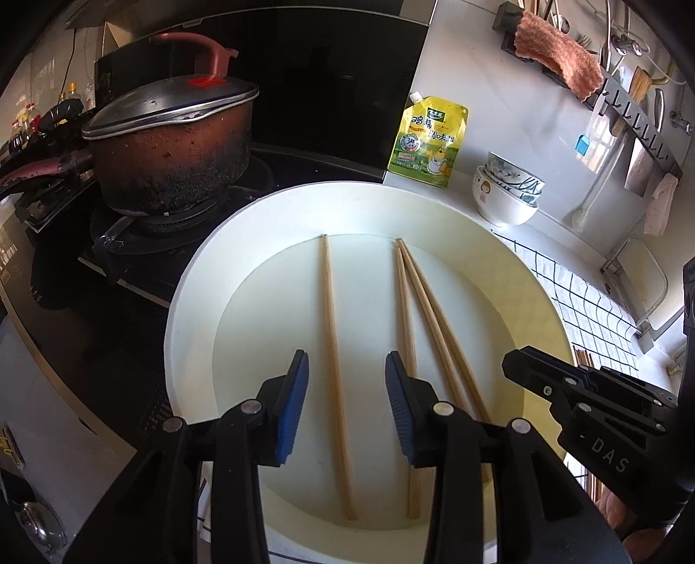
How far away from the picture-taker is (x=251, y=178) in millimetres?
263

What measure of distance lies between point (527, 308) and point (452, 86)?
421mm

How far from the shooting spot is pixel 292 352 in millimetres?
177

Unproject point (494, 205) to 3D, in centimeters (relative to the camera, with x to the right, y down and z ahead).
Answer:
(25.3, -14.6, 38.8)

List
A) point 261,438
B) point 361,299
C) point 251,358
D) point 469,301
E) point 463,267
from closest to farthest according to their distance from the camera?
point 261,438, point 251,358, point 361,299, point 469,301, point 463,267

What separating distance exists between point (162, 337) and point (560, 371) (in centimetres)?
28.2

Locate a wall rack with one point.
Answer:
[629,113]

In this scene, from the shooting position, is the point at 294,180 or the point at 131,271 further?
the point at 294,180

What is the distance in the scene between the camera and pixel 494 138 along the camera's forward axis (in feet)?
1.319

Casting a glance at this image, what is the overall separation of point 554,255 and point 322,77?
569 mm

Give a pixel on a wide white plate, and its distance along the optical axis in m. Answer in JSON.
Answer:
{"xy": [195, 303], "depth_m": 0.139}

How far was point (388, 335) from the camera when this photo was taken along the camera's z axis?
202mm

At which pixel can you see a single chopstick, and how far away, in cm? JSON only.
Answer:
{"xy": [332, 329], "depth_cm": 19.3}

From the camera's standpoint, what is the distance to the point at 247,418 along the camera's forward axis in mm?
71

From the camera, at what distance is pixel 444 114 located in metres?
0.399

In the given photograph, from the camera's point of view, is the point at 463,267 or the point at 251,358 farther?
the point at 463,267

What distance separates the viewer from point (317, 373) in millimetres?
172

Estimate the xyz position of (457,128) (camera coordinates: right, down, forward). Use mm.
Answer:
(209, -309, 405)

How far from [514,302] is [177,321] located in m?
0.276

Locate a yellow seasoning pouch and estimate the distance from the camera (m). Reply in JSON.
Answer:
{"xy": [429, 143], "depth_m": 0.431}

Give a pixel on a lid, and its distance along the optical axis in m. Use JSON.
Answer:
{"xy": [163, 103], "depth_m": 0.127}

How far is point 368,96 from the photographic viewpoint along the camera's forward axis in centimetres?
34.7
